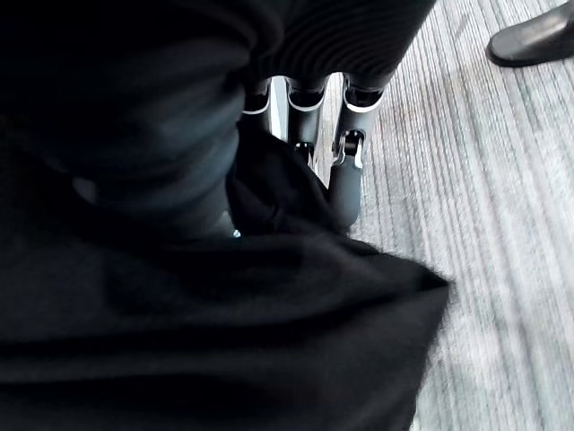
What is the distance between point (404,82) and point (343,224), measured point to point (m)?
The distance is about 0.362 metres.
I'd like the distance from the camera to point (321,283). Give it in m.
About 0.080 metres from the camera.
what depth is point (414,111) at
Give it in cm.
Somewhere near 37.8 centimetres.
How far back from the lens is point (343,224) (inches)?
Maybe 5.1 inches.
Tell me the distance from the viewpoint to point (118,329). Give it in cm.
It's about 6.4 centimetres away.
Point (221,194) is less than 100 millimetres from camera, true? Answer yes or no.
Yes
